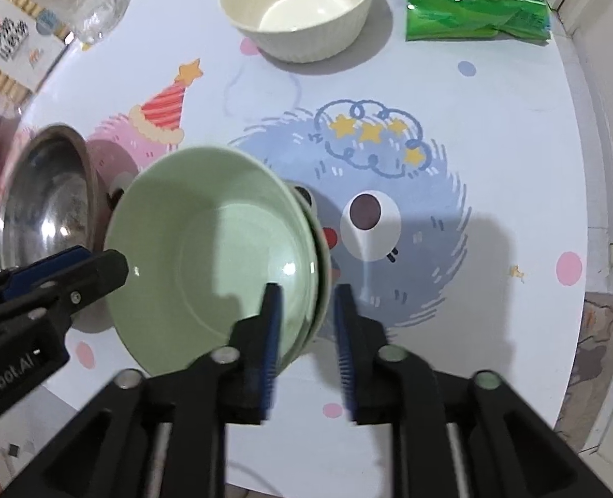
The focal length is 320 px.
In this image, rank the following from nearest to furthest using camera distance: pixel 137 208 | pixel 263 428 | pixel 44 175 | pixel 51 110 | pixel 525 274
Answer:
pixel 137 208, pixel 525 274, pixel 263 428, pixel 44 175, pixel 51 110

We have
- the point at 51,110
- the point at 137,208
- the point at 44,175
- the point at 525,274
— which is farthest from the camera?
the point at 51,110

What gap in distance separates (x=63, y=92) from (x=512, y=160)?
468mm

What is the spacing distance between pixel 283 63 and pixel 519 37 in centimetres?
20.0

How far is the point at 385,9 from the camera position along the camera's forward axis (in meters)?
0.20

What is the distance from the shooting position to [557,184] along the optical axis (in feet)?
0.56

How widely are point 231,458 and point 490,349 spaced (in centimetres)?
20.9

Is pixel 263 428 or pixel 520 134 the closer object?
pixel 520 134

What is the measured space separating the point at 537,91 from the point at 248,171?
0.722 ft

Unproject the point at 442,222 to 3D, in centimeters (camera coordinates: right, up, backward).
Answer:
(8.6, 1.5, -18.7)

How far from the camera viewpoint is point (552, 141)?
0.559ft

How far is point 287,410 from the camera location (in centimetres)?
20.3

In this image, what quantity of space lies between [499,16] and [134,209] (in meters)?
0.27

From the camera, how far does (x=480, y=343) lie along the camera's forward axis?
0.589 ft

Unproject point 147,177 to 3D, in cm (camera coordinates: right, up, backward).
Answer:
(-8.0, 3.4, -14.1)

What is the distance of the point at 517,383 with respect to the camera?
6.77 inches

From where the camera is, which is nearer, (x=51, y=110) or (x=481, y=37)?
(x=481, y=37)

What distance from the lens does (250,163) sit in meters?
0.13

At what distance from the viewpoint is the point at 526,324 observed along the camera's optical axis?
0.568ft

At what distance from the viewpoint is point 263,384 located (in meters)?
0.07

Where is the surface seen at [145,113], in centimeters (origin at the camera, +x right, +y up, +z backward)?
(-14.3, 11.6, -23.6)

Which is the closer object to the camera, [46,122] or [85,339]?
[85,339]

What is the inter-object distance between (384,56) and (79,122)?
0.31 metres
